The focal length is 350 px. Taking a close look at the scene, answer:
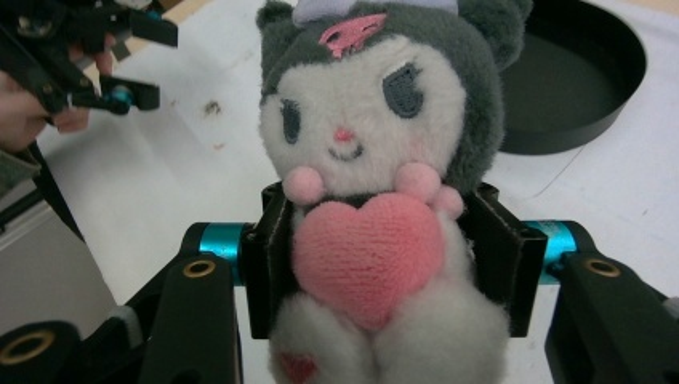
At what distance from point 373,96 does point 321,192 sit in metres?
0.025

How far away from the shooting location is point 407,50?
0.075m

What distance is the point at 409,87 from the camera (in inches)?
2.99

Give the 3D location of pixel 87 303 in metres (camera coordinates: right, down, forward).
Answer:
(-0.772, 0.343, 1.058)

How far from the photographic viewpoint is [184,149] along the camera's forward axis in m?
0.343

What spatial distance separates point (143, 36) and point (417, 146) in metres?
0.346

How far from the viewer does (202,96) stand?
37.8cm

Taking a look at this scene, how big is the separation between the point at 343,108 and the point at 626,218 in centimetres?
24.4

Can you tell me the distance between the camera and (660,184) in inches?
9.24

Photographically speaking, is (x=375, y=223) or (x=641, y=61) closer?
(x=375, y=223)

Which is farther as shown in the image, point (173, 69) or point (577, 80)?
point (173, 69)

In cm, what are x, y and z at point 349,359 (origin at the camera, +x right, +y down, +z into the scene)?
(0.2, 3.2, 6.6)

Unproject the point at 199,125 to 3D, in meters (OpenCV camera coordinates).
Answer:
(-0.143, -0.068, 0.356)

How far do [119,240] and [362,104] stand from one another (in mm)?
310

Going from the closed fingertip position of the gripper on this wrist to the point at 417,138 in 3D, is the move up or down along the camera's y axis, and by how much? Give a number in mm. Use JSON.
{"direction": "up", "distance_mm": 18}

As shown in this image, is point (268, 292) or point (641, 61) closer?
point (268, 292)

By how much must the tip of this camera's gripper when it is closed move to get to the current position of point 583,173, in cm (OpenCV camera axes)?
(16.7, -1.9, 13.7)

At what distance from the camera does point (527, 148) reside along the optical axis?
0.258 meters

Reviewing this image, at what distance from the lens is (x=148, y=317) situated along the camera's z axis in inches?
2.68

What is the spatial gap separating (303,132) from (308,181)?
0.012 metres

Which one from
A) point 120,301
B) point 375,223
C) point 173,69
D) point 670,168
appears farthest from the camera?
point 173,69

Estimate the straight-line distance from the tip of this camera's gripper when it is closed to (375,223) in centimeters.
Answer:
4.3

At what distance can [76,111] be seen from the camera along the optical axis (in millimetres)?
312

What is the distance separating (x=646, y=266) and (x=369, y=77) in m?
0.239

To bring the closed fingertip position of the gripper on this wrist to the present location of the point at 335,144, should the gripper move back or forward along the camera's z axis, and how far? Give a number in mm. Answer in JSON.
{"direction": "back", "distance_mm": 33}

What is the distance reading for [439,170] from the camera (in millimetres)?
81

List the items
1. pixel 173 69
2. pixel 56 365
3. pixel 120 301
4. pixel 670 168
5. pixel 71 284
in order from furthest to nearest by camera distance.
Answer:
1. pixel 71 284
2. pixel 173 69
3. pixel 120 301
4. pixel 670 168
5. pixel 56 365
